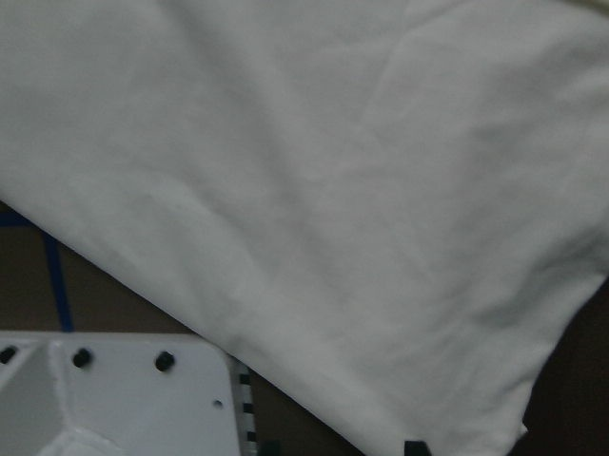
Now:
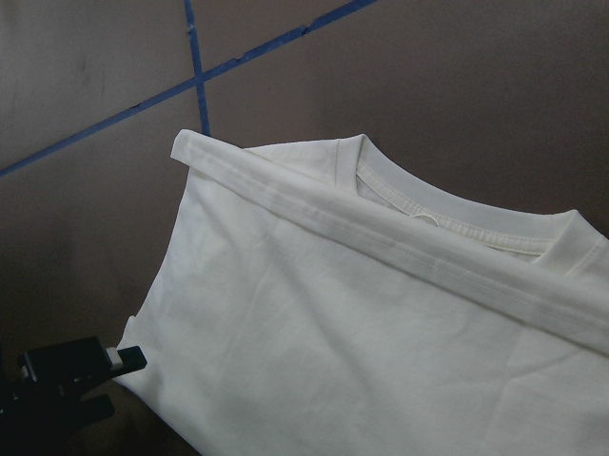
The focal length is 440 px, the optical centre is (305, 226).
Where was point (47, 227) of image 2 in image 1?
out of view
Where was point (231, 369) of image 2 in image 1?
out of view
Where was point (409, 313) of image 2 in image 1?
out of view
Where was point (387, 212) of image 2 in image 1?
out of view
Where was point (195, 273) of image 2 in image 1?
out of view
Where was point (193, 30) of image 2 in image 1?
out of view
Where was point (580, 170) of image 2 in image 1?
out of view
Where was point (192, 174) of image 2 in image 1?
out of view
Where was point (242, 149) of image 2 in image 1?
out of view
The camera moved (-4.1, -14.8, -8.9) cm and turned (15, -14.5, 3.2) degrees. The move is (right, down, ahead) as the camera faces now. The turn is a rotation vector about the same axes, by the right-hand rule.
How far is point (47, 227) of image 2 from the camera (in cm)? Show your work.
Same point in image 1: out of view, so can't triangulate
Depth by eye ≈ 55.3 cm
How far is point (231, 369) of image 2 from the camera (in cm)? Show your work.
Same point in image 1: out of view, so can't triangulate
Depth by eye ≈ 40.2 cm
